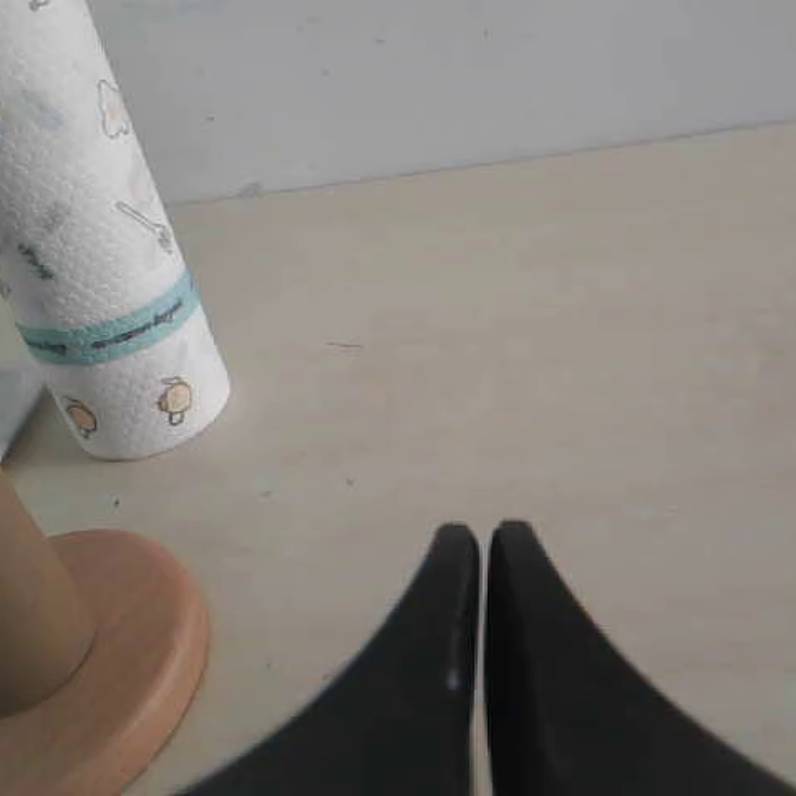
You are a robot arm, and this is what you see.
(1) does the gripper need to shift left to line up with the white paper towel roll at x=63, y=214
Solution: Yes.
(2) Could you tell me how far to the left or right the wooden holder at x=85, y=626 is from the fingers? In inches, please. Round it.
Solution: Left by 6 inches.
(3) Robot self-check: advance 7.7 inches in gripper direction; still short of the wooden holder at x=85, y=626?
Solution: No.
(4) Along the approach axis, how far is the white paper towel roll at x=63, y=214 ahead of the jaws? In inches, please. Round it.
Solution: 10 inches.
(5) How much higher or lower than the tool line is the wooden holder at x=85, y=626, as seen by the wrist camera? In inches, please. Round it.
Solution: Down by 5 inches.
